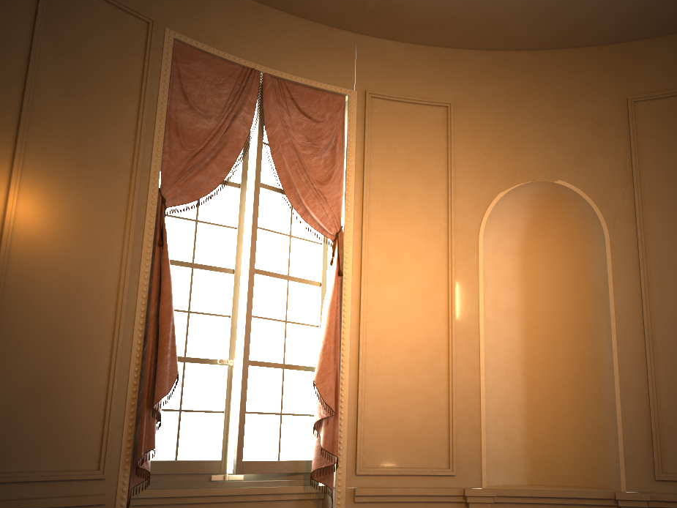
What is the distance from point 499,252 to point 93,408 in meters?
3.16

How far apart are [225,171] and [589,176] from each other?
8.79ft

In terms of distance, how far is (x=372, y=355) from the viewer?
177 inches

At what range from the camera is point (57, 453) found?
3.41 metres

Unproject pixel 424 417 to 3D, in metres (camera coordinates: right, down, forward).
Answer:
(0.59, 1.14, 4.43)

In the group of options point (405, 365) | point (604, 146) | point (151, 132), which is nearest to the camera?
point (151, 132)

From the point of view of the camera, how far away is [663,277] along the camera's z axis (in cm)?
446

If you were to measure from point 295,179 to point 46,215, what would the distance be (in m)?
1.64

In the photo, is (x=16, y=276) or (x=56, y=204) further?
(x=56, y=204)

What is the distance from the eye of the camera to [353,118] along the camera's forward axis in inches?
194

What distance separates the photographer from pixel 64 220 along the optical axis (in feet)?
12.0

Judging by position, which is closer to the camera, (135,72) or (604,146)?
(135,72)

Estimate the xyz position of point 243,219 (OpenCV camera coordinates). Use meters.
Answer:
(-0.66, -0.23, 4.59)

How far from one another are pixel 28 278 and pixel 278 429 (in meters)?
1.80

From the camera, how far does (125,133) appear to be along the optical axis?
402 centimetres

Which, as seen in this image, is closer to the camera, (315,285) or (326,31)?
(315,285)

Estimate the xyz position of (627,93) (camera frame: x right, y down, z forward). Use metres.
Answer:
(2.22, -1.23, 4.92)

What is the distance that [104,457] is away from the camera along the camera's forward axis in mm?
3549

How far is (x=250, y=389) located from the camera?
13.9ft

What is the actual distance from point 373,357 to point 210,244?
1356mm

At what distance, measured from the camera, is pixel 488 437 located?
181 inches

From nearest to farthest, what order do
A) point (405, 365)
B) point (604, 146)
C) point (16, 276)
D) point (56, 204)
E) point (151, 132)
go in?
1. point (16, 276)
2. point (56, 204)
3. point (151, 132)
4. point (405, 365)
5. point (604, 146)

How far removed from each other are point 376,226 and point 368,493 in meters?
1.86
